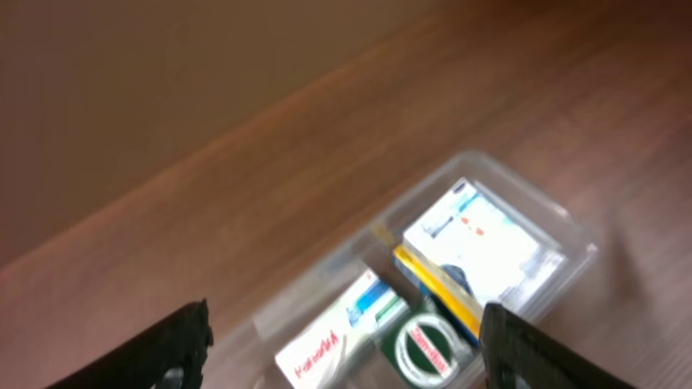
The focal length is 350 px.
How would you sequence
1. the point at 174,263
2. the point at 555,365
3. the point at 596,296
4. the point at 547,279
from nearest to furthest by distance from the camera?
the point at 555,365 < the point at 547,279 < the point at 596,296 < the point at 174,263

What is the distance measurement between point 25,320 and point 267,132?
1.185 feet

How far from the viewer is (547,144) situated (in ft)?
1.393

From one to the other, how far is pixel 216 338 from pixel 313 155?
9.65 inches

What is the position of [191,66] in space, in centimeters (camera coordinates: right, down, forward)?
(-18.5, -15.4, 41.5)

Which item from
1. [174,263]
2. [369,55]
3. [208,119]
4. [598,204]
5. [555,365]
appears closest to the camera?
[555,365]

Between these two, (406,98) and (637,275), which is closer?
(637,275)

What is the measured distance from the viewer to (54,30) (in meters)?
0.316

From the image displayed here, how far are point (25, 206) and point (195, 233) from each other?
19.5cm

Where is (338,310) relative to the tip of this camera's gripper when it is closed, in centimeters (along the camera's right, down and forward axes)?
(-0.7, 7.3, 22.9)

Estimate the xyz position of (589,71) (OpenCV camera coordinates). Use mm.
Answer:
(332, -170, 475)

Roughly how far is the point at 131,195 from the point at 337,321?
34.6 cm

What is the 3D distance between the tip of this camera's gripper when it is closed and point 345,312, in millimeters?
238

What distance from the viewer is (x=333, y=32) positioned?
0.506m

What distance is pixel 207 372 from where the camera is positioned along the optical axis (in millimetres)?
342

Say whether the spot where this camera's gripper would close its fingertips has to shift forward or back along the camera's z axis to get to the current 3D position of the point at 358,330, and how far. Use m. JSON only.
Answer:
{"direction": "forward", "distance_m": 0.216}

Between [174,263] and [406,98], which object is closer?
[174,263]

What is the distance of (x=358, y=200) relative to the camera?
42.1 cm

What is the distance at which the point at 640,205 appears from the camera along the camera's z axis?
1.209ft

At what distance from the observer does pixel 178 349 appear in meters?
0.079

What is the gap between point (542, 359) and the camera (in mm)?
65

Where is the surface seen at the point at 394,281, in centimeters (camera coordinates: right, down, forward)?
(4.8, 8.9, 36.3)

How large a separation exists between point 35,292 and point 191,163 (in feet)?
0.775

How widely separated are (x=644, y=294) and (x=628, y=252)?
42 mm

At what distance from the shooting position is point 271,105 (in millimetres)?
525

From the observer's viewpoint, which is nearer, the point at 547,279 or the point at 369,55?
the point at 547,279

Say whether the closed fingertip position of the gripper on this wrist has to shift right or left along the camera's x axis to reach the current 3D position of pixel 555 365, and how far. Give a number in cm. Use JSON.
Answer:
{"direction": "right", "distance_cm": 3.8}
